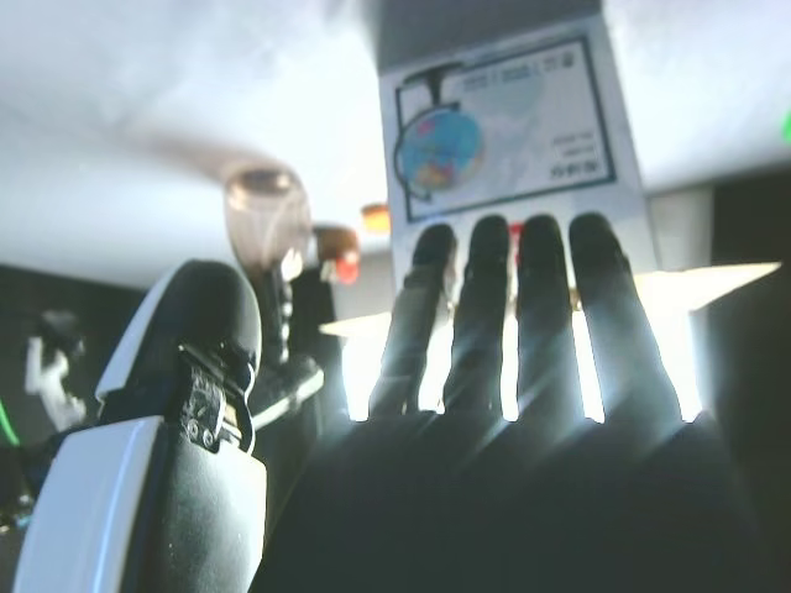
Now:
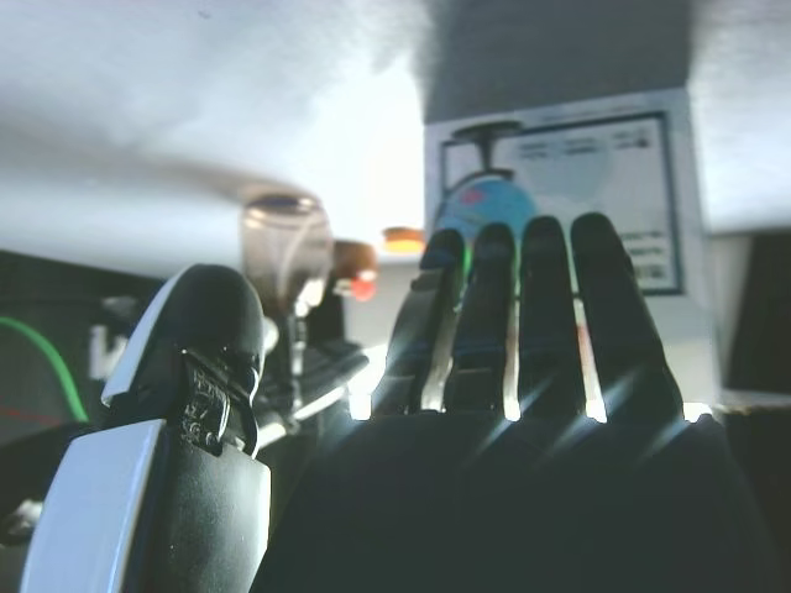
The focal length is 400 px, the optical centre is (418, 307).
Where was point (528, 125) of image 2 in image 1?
[469, 63]
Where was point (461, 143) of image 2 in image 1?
[413, 87]
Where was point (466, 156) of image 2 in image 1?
[418, 96]
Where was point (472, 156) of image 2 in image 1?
[423, 95]
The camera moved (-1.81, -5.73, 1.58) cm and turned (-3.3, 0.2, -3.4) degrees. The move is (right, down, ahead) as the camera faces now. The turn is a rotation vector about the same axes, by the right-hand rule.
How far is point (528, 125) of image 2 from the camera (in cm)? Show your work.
Match in image 1: (469, 63)
Lens distortion: small
With the camera's turn undone = (469, 63) rotated by (3.3, -0.2, 3.4) degrees = (485, 34)
Parallax in y = 34 − 125 = -91 px
Pixels from centre = 34 − 307 = -273 px
Depth = (focal length × move down − pixels from centre × move ahead) / parallax = (400 × (-5.73) − (-273) × 1.58) / (-91) = (-2292 − (-431.34)) / (-91) = -1860.66 / (-91) = 20.4 cm
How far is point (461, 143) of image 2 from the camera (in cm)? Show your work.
Match in image 1: (413, 87)
Lens distortion: small
With the camera's turn undone = (413, 87) rotated by (3.3, -0.2, 3.4) degrees = (426, 56)
Parallax in y = 56 − 143 = -87 px
Pixels from centre = 56 − 307 = -251 px
Depth = (focal length × move down − pixels from centre × move ahead) / parallax = (400 × (-5.73) − (-251) × 1.58) / (-87) = (-2292 − (-396.58)) / (-87) = -1895.42 / (-87) = 21.8 cm
